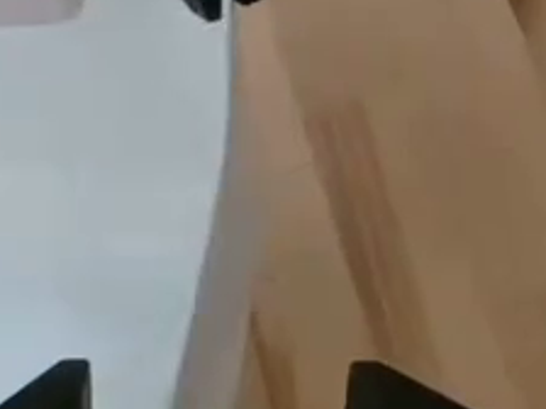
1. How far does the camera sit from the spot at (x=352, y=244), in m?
About 0.337 m
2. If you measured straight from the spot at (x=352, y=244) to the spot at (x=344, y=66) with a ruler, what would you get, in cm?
About 7.7 cm
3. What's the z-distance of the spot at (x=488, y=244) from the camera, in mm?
About 323 mm
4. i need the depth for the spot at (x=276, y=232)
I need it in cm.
About 34.5 cm
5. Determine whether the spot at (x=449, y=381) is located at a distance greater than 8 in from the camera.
Yep
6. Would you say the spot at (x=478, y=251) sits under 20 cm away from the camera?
Nope
